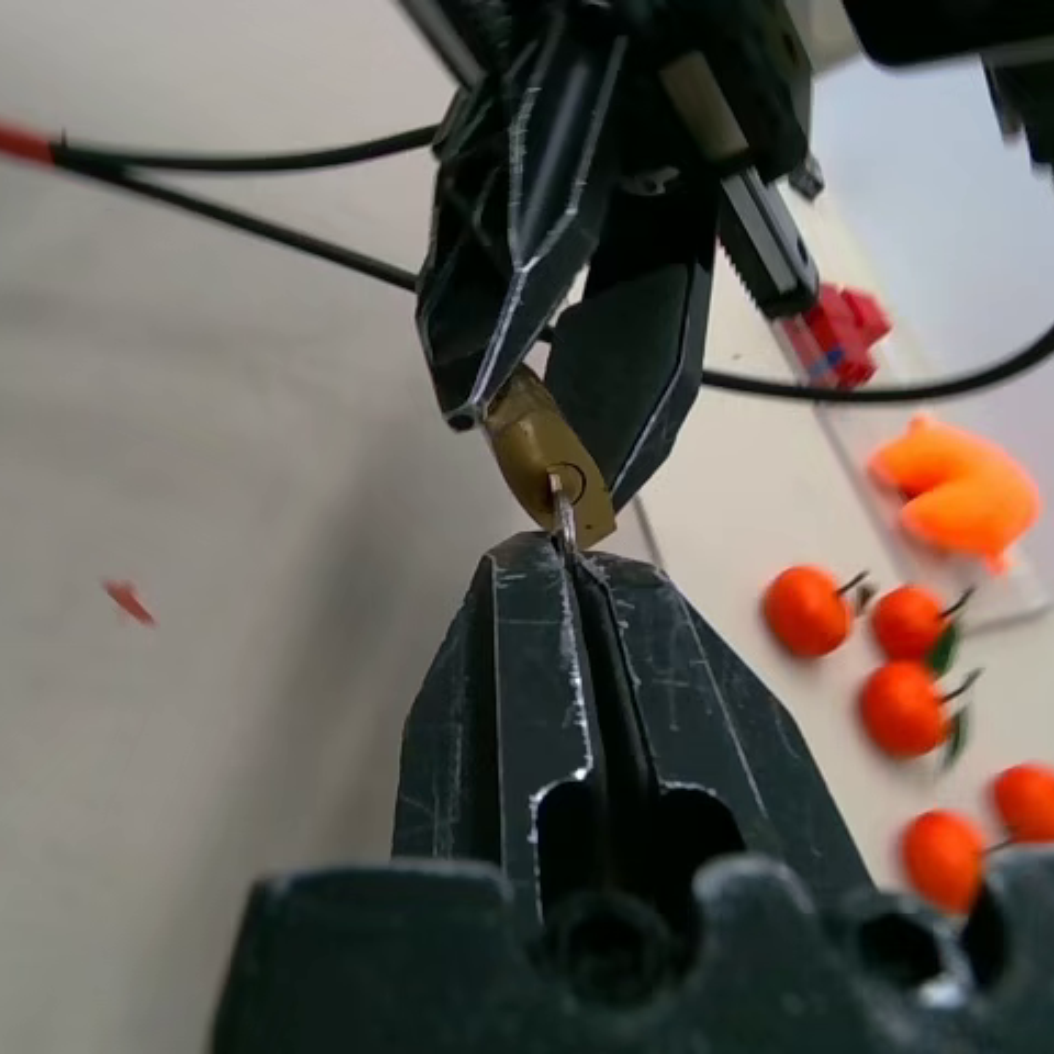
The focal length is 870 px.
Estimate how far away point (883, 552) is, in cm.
48.9
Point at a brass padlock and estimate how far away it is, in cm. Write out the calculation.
Position in the image: (539, 449)
Edges: (510, 486), (578, 441)
Size in the image = √((578 - 510)² + (486 - 441)²) = 82 px
Real size ≈ 1.1 cm
Depth = focal length × real size / size in the image = 870 × 1.1 / 82 = 11.7 cm
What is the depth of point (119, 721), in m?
0.21
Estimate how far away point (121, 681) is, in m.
0.21
